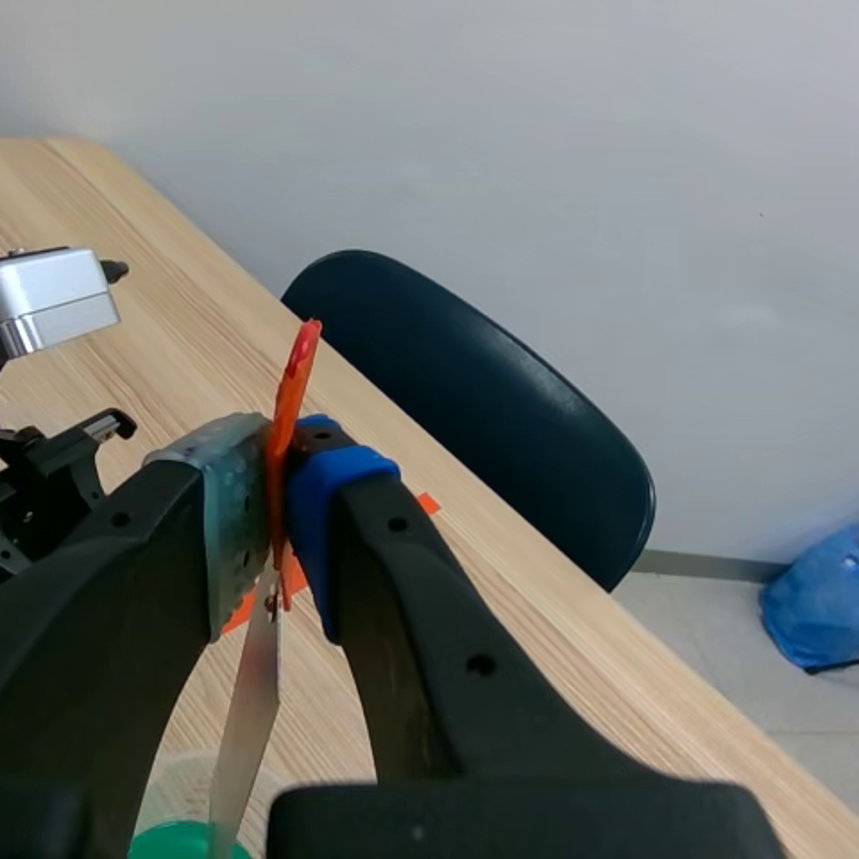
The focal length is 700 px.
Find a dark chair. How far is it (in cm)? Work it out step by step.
Position in the image: (496, 392)
Endpoints: (329, 256), (647, 539)
Span in the image = sqrt((647 - 329)**2 + (539 - 256)**2) = 426 px
Real span ~ 41.3 cm
Depth = focal length * real span / span in the image = 700 * 41.3 / 426 = 67.9 cm
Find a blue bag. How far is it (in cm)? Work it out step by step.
Position in the image: (836, 609)
Endpoints: (833, 534), (833, 670)
Span in the image = 670 - 534 = 136 px
Real span ~ 33.2 cm
Depth = focal length * real span / span in the image = 700 * 33.2 / 136 = 170.9 cm
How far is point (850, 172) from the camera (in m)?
1.05
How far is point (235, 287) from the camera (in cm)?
73.2
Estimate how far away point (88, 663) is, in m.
0.07
